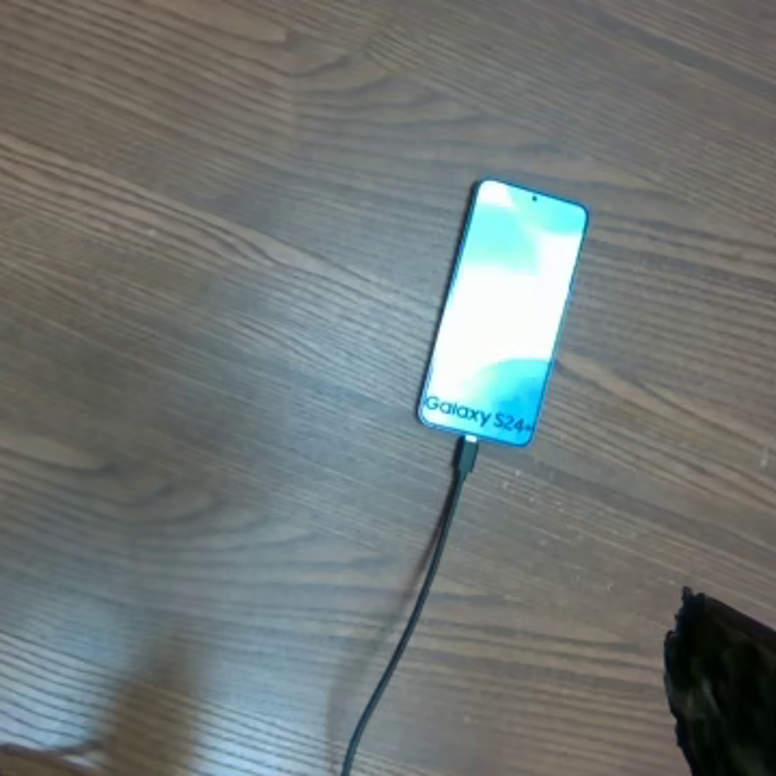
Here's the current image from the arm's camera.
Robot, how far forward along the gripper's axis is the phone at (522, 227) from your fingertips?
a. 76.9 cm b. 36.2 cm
b

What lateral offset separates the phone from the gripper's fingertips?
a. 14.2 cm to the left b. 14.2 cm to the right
b

